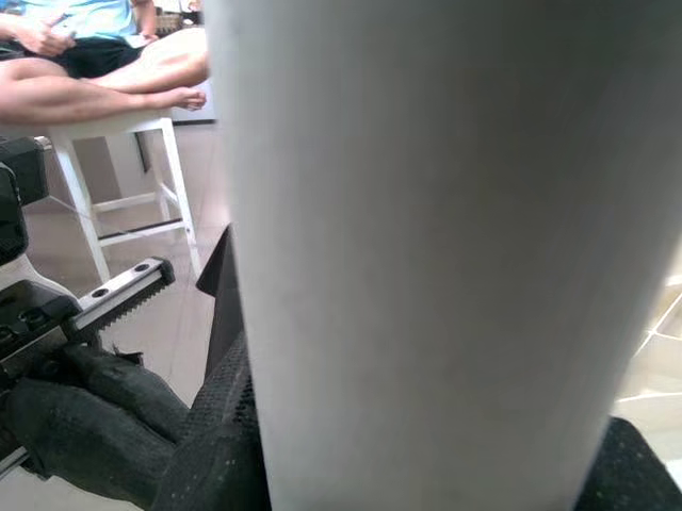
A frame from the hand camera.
Seen from the camera, of the surface at (63, 348) and the surface at (529, 419) the further one is the surface at (63, 348).
The nearer to the camera, of the surface at (326, 51) and the surface at (619, 439), is the surface at (326, 51).
Relative to the camera, the surface at (418, 212) sits at a depth of 4.5 centimeters.
Seen from the camera, the surface at (620, 196) lies at a depth of 4.4 centimeters.
